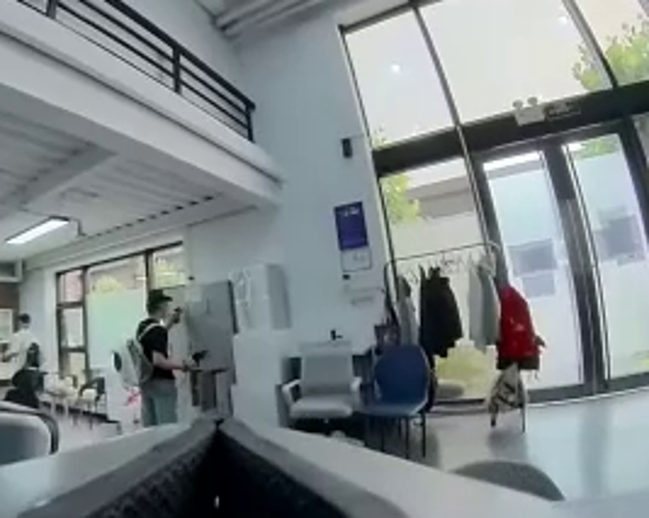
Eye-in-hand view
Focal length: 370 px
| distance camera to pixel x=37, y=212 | 321.9 centimetres |
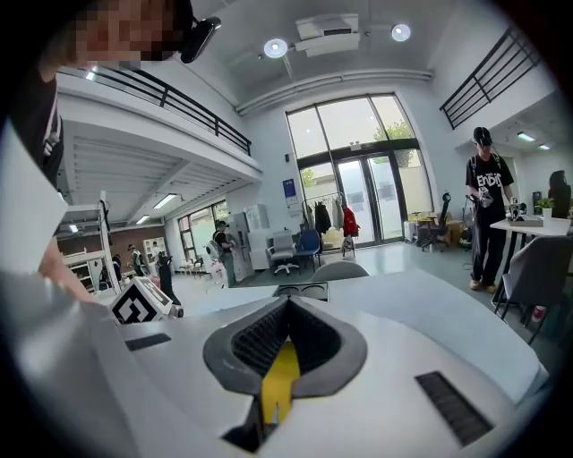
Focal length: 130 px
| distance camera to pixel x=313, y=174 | 359.2 centimetres |
